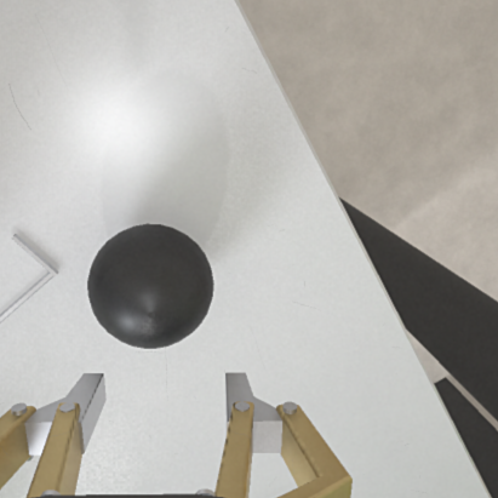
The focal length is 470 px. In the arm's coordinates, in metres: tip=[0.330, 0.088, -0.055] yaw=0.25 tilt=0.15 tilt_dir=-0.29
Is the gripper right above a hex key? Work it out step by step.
Hex key: at (15, 303)
Going straight down, the gripper lands at: (163, 343)
Offset right in the image ≈ -0.073 m
Offset up in the image ≈ 0.001 m
Image right, in the arm's axes = (cos(yaw), sin(yaw)) = (cos(0.25), sin(0.25)) = (0.969, 0.247)
Image up, in the arm's axes = (-sin(yaw), cos(yaw)) = (-0.247, 0.969)
Move = offset right × image right + offset up × image up = -0.073 × (0.969, 0.247) + 0.001 × (-0.247, 0.969) = (-0.071, -0.017) m
New position = tip + move = (0.330, 0.088) + (-0.071, -0.017) = (0.259, 0.071) m
Length of the move = √((-0.071)² + (-0.017)²) = 0.073 m
Lined up (within 0.02 m)? 0.073 ≥ 0.02, so no
